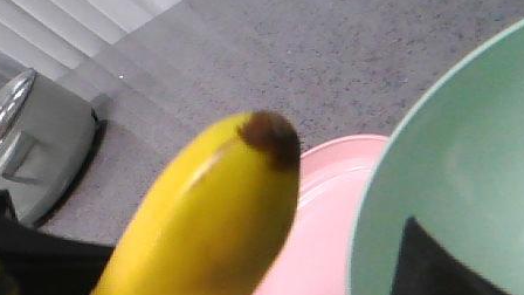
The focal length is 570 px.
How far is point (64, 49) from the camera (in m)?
1.342
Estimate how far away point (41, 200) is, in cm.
88.8
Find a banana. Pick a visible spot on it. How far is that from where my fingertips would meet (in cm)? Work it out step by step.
Where the fingertips would meet: pixel (204, 288), depth ~ 11.7 cm
Banana: pixel (201, 240), depth ~ 12.1 cm
Ahead = object depth - fingertip depth = 12.1 - 11.7 = 0.4 cm
Right of the fingertips ~ 0.0 cm
Down from the fingertips ~ -0.9 cm
Total distance = sqrt(ahead**2 + right**2 + down**2) = sqrt(0.4**2 + 0.0**2 + (-0.9)**2) = 1.0 cm
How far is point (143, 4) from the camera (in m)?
1.081
